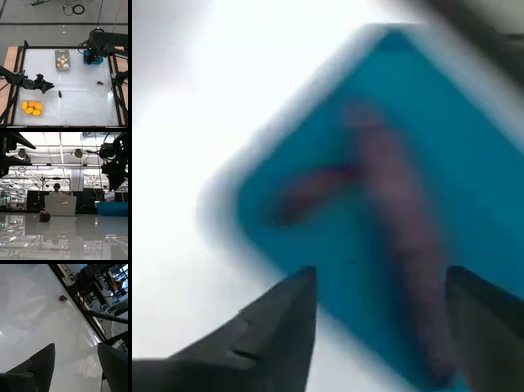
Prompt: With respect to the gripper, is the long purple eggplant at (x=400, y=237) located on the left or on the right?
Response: right

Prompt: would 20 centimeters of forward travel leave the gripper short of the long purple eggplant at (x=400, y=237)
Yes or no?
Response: no

